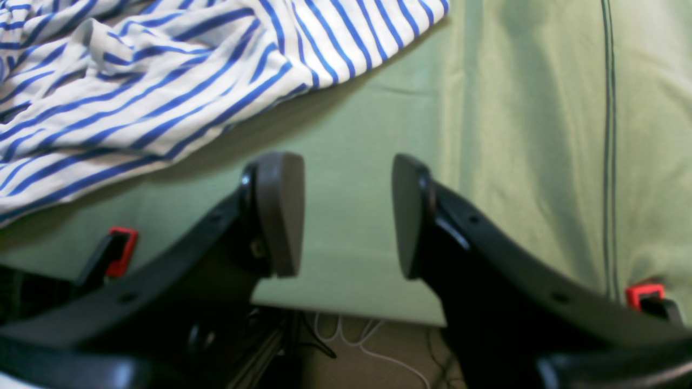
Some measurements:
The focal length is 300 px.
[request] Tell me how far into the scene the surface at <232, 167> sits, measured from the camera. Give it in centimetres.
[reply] approximately 23.0 centimetres
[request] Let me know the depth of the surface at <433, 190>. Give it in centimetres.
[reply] approximately 8.7 centimetres
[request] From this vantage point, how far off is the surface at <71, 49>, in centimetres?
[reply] approximately 23.0 centimetres
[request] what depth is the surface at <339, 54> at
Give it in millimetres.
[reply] approximately 246 millimetres
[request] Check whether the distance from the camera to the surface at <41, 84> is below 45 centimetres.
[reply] yes
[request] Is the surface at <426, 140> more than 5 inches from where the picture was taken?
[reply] yes
